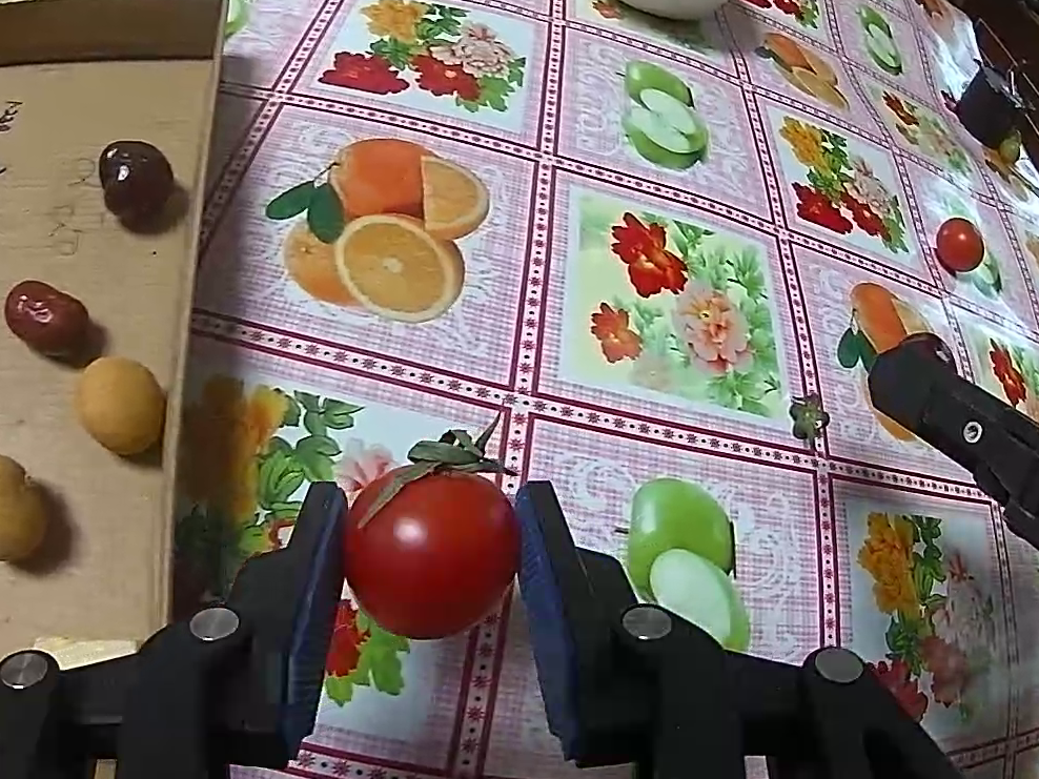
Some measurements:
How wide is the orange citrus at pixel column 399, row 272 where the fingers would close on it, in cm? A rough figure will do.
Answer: Just about 5 cm.
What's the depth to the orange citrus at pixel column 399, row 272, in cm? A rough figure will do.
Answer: That's 23 cm.
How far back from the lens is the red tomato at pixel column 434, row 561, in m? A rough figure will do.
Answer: I'd say 0.10 m.
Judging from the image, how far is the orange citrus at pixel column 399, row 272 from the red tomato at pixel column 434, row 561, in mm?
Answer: They're about 142 mm apart.
